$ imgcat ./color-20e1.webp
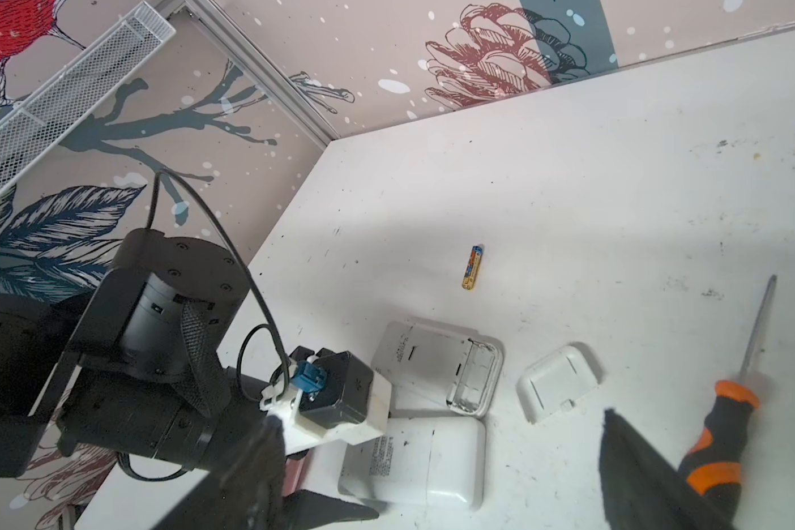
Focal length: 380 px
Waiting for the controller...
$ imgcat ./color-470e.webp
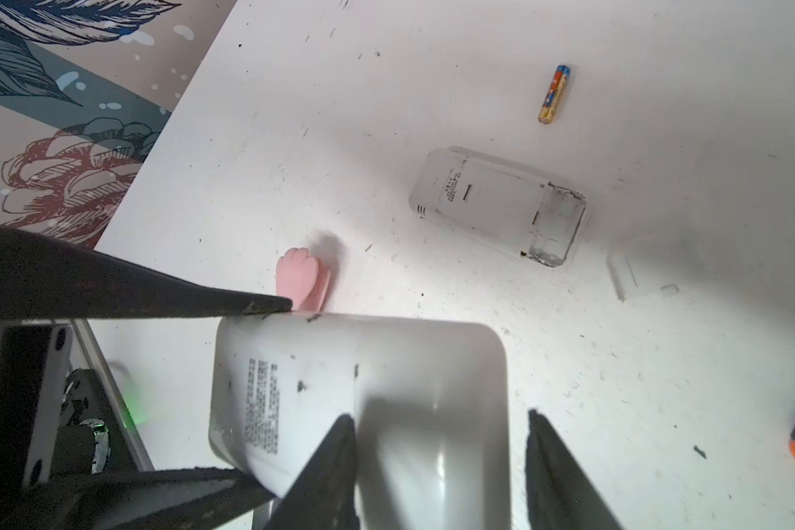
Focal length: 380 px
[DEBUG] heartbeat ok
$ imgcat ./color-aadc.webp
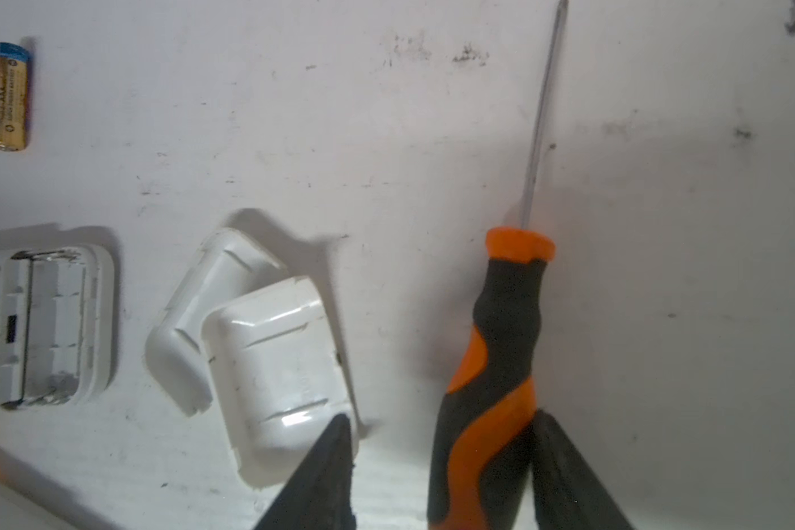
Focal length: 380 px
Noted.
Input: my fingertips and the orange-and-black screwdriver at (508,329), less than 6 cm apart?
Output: Yes
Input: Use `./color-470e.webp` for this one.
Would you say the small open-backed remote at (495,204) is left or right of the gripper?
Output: Should be right.
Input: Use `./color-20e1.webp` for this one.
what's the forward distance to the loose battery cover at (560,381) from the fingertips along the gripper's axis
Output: Around 13.0 cm forward.
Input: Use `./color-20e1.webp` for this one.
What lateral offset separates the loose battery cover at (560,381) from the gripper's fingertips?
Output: Estimate: 8.5 cm right.
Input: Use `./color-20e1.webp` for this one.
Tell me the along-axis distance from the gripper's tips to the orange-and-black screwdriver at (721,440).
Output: That'd be 6.2 cm.
